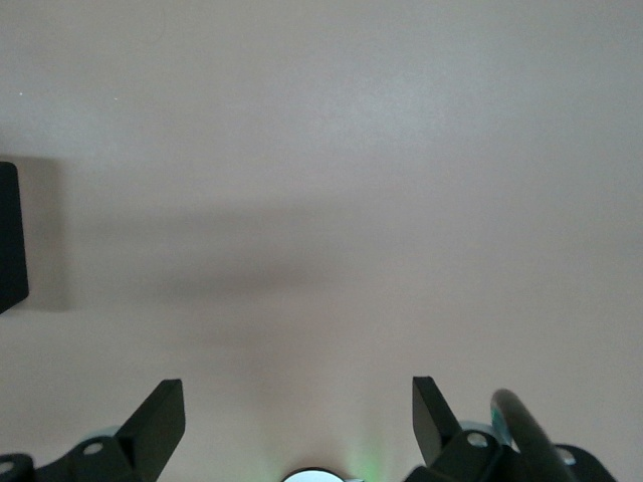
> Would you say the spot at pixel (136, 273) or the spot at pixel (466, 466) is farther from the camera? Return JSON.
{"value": "spot at pixel (136, 273)"}
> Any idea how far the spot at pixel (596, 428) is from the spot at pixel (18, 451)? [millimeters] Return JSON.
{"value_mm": 1056}
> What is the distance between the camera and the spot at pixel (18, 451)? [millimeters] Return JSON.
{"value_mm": 721}
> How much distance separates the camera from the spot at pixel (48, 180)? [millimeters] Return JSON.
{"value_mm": 604}
